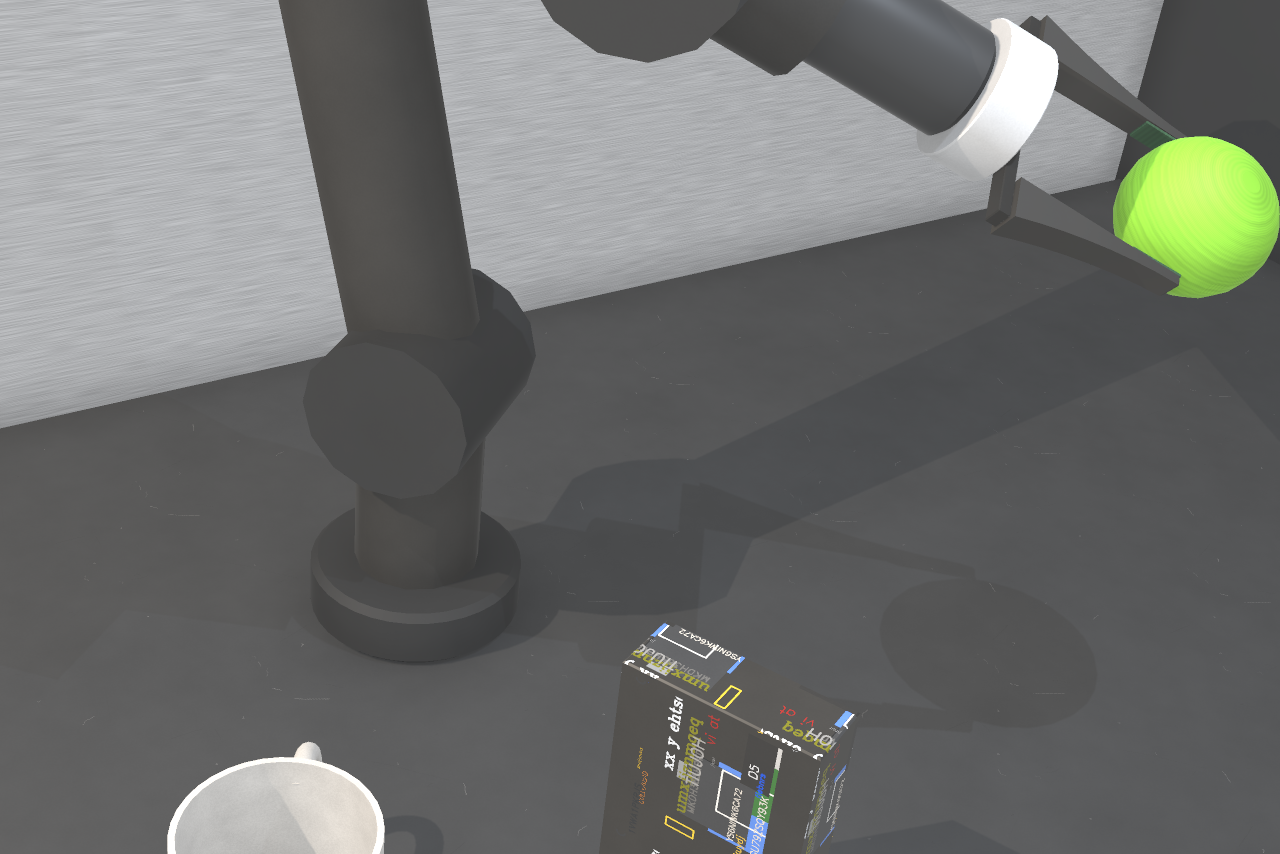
<question>Depth of the point at (1088, 679) from the viewer? Roughly is fine. Write numbers in words.</question>
<answer>ninety-nine centimetres</answer>
<question>Estimate how far the point at (835, 17) lies from the mug at pixel (279, 810) in the physical scene. Roughly is fine. Write numbers in words.</question>
<answer>forty-three centimetres</answer>
<question>Which of the point at (835, 17) and the mug at pixel (279, 810) is at the front, depth-wise?</question>
<answer>the point at (835, 17)</answer>
